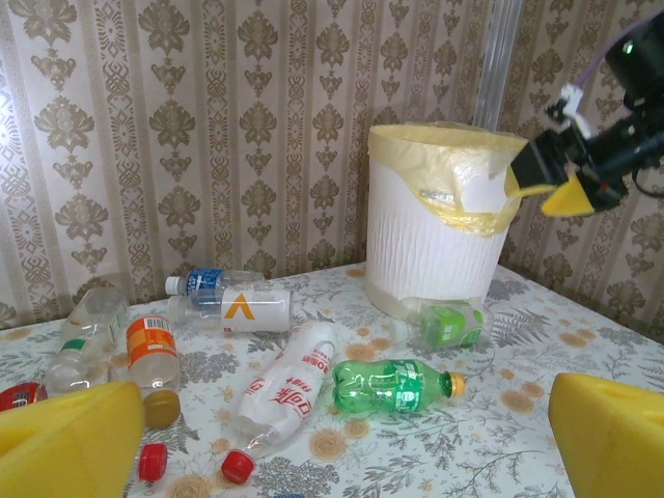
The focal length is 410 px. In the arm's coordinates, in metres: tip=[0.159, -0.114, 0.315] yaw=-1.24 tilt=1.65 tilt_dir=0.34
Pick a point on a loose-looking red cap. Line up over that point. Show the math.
Loose-looking red cap: at (239, 466)
Where the gripper would land: below the picture
Gap right in the picture ≈ -0.081 m
Gap up in the picture ≈ 0.208 m
Picture right, in the arm's axes = (cos(yaw), sin(yaw)) = (cos(-1.24), sin(-1.24)) = (0.325, -0.946)
Picture up, in the arm's axes = (-sin(yaw), cos(yaw)) = (0.946, 0.325)
Move = gap right × picture right + gap up × picture up = -0.081 × (0.325, -0.946) + 0.208 × (0.946, 0.325) = (0.170, 0.144) m
New position = tip + move = (0.159, -0.114) + (0.170, 0.144) = (0.329, 0.030) m
Length of the move = √(0.170² + 0.144²) = 0.223 m
Lined up already (within 0.02 m)? 0.223 ≥ 0.02, so no
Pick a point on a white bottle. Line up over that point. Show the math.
White bottle: at (280, 398)
Where the gripper would land: below the picture
Gap right in the picture ≈ -0.052 m
Gap up in the picture ≈ 0.286 m
Picture right, in the arm's axes = (cos(yaw), sin(yaw)) = (cos(-1.24), sin(-1.24)) = (0.325, -0.946)
Picture up, in the arm's axes = (-sin(yaw), cos(yaw)) = (0.946, 0.325)
Move = gap right × picture right + gap up × picture up = -0.052 × (0.325, -0.946) + 0.286 × (0.946, 0.325) = (0.254, 0.142) m
New position = tip + move = (0.159, -0.114) + (0.254, 0.142) = (0.413, 0.028) m
Length of the move = √(0.254² + 0.142²) = 0.291 m
Lined up already (within 0.02 m)? 0.291 ≥ 0.02, so no
